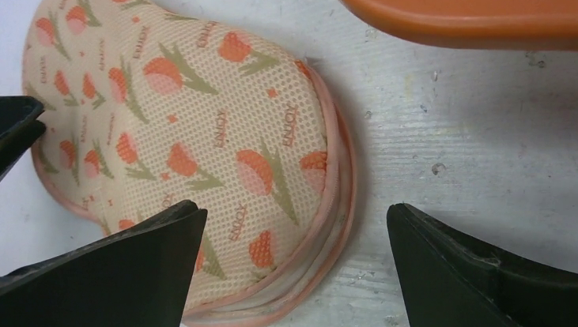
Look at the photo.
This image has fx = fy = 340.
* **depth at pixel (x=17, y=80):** 39 centimetres
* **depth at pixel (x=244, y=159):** 19 centimetres
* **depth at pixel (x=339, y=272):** 19 centimetres
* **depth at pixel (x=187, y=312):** 20 centimetres
